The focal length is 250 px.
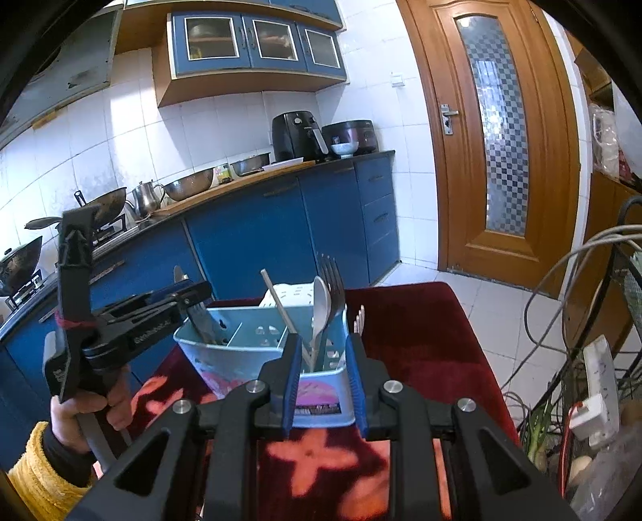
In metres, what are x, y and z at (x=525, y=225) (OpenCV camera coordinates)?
(1.127, -0.294, 0.992)

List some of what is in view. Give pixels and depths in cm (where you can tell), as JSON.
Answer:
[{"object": "light blue utensil caddy", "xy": [256, 360]}, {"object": "white spoon", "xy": [322, 308], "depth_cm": 23.0}, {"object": "power strip", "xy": [598, 384]}, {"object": "dark fork", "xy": [332, 276], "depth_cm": 22.0}, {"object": "wooden chopstick", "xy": [280, 308], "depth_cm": 25.3}, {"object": "red flowered cloth", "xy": [405, 345], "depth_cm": 35.1}]

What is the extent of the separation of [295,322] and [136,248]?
567 millimetres

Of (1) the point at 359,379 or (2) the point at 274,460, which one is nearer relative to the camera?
(1) the point at 359,379

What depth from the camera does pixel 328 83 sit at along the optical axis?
125.2 centimetres

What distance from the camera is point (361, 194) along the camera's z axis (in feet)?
4.004

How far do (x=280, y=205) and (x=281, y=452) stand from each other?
0.804 metres

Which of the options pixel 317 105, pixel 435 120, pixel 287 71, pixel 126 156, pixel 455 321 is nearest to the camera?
pixel 455 321

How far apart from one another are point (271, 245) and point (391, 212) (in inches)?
36.22

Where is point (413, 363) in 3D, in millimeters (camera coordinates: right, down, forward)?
(129, 120, 319)

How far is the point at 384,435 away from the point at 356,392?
22 millimetres

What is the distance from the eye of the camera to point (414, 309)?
1.377ft

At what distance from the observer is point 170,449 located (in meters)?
0.047

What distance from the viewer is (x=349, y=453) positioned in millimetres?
219

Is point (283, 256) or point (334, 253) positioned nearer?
point (283, 256)

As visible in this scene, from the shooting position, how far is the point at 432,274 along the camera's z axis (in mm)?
1511

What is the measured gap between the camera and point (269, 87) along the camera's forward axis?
1113 millimetres

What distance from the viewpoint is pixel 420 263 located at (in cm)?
162.2
